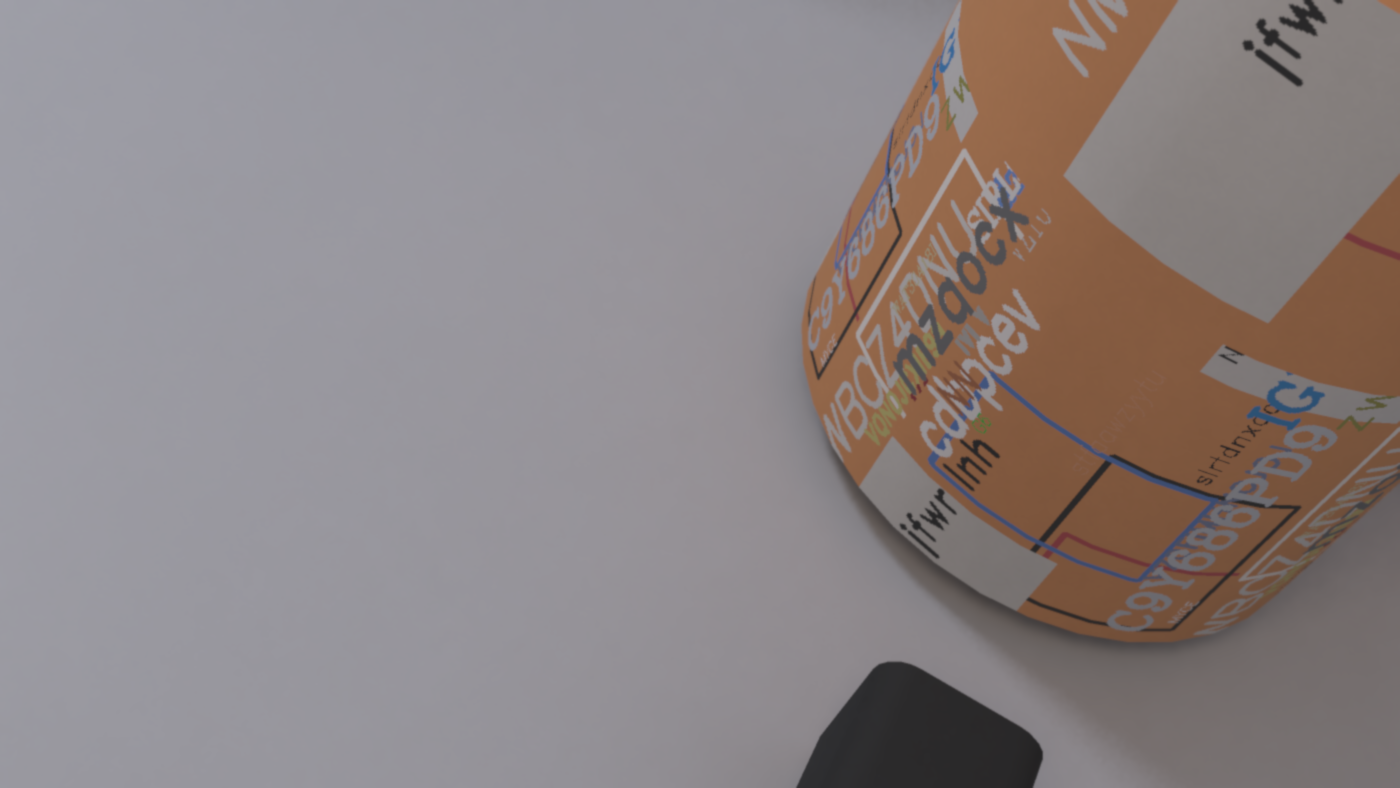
Prompt: Can you tell how far the point at (1240, 616) is from the camera? Use cm. Just the number.
Response: 23.5

Prompt: Can you tell how far the point at (996, 107) is from the camera? Use cm. Just the number.
Response: 19.3

Prompt: Can you tell how far the point at (1339, 483) is from the camera? Use cm. Just the number.
Response: 20.2

Prompt: Can you tell how far the point at (266, 588) is from the camera? Use cm. Just the number.
Response: 20.2

Prompt: Can you tell how far the point at (1223, 363) is from the camera? Use cm. Just the number.
Response: 18.6

Prompt: Can you tell how far the point at (503, 370) is from the camera? Use cm. Just the number.
Response: 23.4

